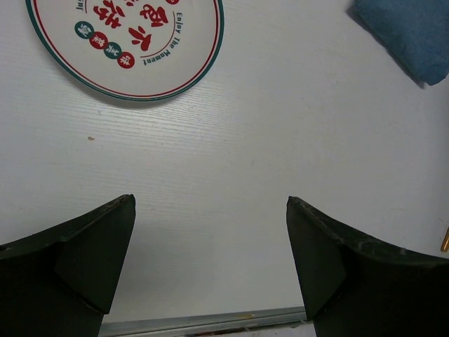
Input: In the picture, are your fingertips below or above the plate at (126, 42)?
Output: Below.
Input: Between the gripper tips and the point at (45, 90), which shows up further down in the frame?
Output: The gripper tips.
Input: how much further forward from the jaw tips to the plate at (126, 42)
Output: Roughly 222 mm.
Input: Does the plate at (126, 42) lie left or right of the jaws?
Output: Left.
